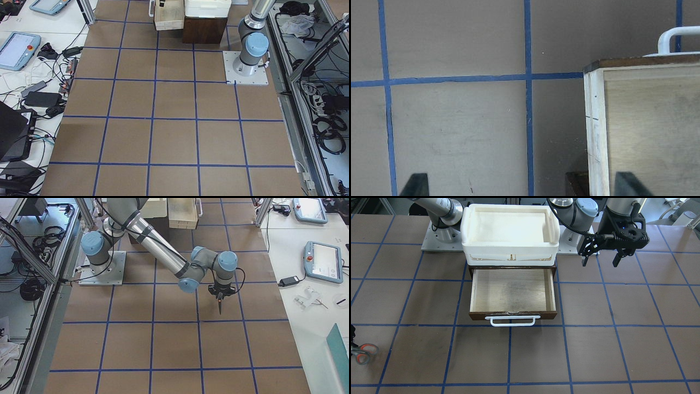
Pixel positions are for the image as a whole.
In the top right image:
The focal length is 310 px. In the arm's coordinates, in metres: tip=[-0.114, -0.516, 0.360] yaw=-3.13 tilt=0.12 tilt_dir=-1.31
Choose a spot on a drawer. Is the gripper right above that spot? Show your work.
Drawer: at (646, 141)
Going straight down, the gripper lands at: (517, 104)
Gap right in the picture ≈ 0.160 m
Gap up in the picture ≈ -0.036 m
Picture right, in the arm's axes = (cos(yaw), sin(yaw)) = (cos(-3.13), sin(-3.13)) = (-1.000, -0.012)
Picture up, in the arm's axes = (-sin(yaw), cos(yaw)) = (0.012, -1.000)
Move = gap right · picture right + gap up · picture up = 0.160 · (-1.000, -0.012) + (-0.036) · (0.012, -1.000) = (-0.160, 0.034) m
Target = tip + move = (-0.114, -0.516) + (-0.160, 0.034) = (-0.274, -0.482) m
Length of the move = √((-0.160)² + 0.034²) = 0.164 m
Lined up (within 0.02 m)? 0.164 ≥ 0.02, so no
